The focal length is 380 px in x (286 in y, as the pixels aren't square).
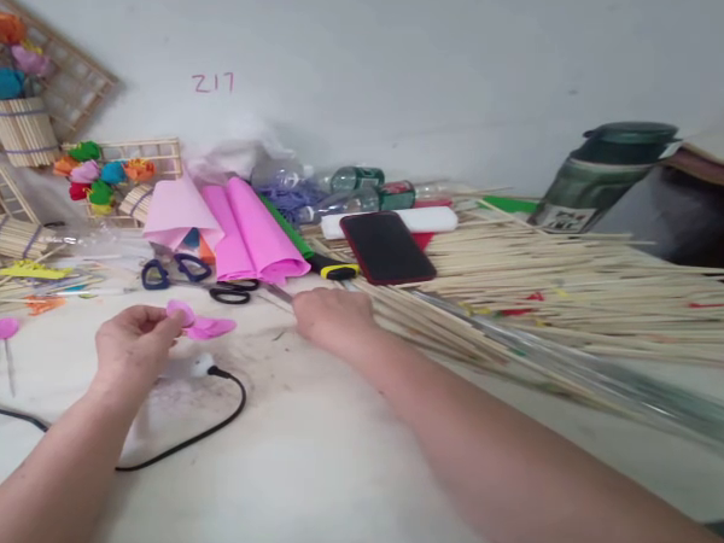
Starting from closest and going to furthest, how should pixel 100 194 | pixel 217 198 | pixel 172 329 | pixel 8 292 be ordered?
pixel 172 329 → pixel 8 292 → pixel 100 194 → pixel 217 198

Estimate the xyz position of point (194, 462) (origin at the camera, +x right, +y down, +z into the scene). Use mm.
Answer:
(-116, 197, 254)

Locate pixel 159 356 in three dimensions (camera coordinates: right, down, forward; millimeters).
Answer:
(-138, 80, 242)

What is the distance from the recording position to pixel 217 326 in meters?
0.400

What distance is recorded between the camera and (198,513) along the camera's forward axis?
0.727 feet

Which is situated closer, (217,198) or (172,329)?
(172,329)

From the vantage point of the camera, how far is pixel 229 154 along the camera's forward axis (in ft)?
1.931

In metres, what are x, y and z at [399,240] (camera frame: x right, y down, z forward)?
(0.042, -0.052, 0.583)

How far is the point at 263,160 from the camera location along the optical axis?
666 mm

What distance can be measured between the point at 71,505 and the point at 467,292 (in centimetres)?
47.2

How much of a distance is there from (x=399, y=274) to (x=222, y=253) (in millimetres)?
225

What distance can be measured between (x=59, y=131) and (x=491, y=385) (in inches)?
27.89

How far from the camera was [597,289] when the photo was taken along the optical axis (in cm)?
55.1

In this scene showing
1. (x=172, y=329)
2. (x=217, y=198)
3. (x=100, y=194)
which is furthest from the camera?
(x=217, y=198)

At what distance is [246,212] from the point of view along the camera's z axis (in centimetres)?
56.1

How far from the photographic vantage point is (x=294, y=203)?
65.2cm

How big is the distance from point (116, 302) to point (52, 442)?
0.956 ft

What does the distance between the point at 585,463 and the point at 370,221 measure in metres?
0.428

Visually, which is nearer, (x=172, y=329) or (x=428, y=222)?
(x=172, y=329)

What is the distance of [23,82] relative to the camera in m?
0.425

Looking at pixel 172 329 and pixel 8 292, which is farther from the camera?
pixel 8 292

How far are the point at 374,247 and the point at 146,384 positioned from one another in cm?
40.8

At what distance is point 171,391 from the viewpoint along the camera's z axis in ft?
1.011
